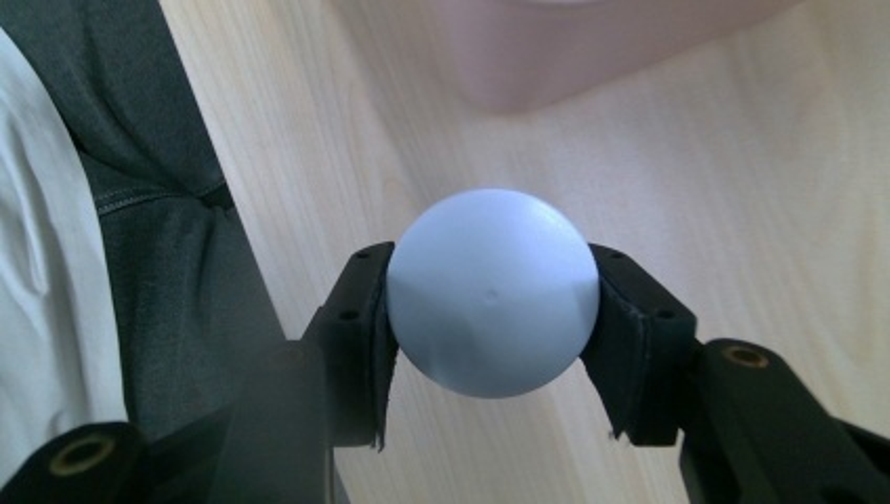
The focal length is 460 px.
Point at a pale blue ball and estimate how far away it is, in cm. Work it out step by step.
Location: (490, 307)
Opposite edges: (387, 294), (599, 294)
Size in the image = 599 - 387 = 212 px
True size ~ 4.0 cm
Depth = focal length * true size / size in the image = 460 * 4.0 / 212 = 8.7 cm
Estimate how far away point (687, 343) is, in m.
0.071
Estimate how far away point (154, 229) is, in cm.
28.2
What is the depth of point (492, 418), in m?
0.210
